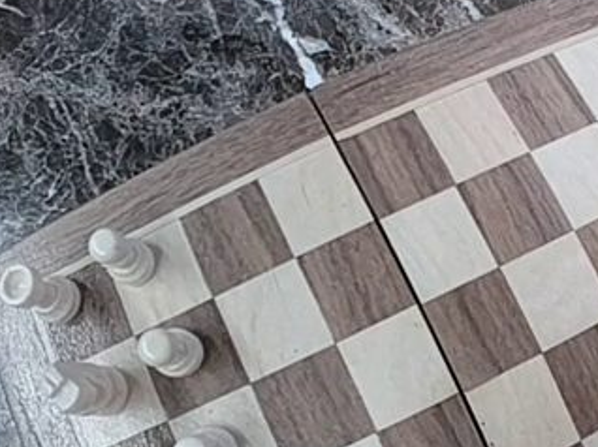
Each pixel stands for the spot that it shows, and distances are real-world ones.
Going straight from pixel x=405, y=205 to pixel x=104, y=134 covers 13.0 centimetres.
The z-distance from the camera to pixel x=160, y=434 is 19.6 centimetres.
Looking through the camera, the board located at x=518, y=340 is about 19.2 centimetres away.
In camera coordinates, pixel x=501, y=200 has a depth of 20.6 centimetres.
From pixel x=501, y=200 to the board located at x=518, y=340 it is 4.7 centimetres.
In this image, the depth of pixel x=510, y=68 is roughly 22.1 centimetres.
